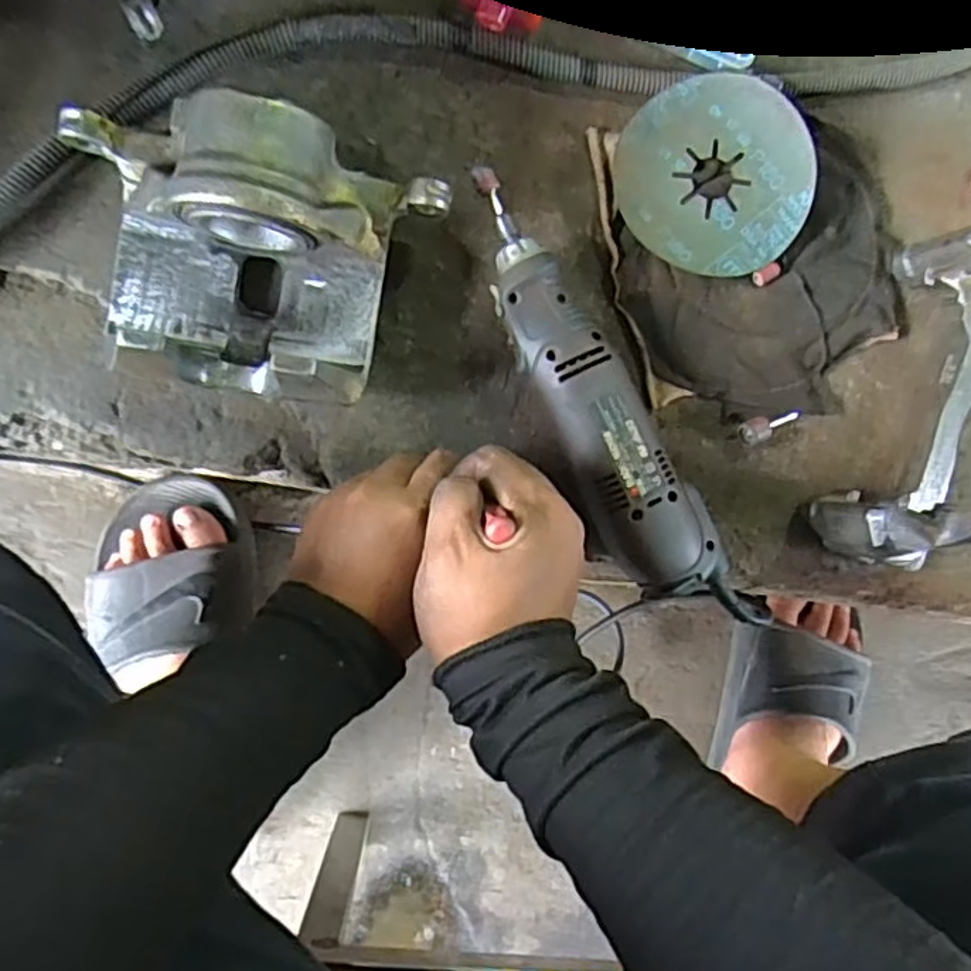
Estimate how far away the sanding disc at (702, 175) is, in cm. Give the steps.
Edges: (610, 175), (817, 175)
Real size: about 11.5 cm
Size in pixels = 817 - 610 = 207 px
Focal length: about 800 px
Depth = focal length * real size / size in pixels = 800 * 11.5 / 207 = 44.4 cm
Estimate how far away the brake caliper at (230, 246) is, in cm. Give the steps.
Edges: (60, 111), (361, 393)
Real size: about 19.5 cm
Size in pixels = sqrt((361 - 60)^2 + (393 - 111)^2) = 412 px
Depth = focal length * real size / size in pixels = 800 * 19.5 / 412 = 37.9 cm
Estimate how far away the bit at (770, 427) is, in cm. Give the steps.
Edges: (738, 435), (801, 414)
Real size: about 3.8 cm
Size in pixels = sqrt((801 - 738)^2 + (435 - 414)^2) = 66 px
Depth = focal length * real size / size in pixels = 800 * 3.8 / 66 = 46.1 cm
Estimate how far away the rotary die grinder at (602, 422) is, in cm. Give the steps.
Edges: (476, 165), (742, 623)
Real size: about 28.0 cm
Size in pixels = sqrt((742 - 476)^2 + (623 - 165)^2) = 530 px
Depth = focal length * real size / size in pixels = 800 * 28.0 / 530 = 42.3 cm
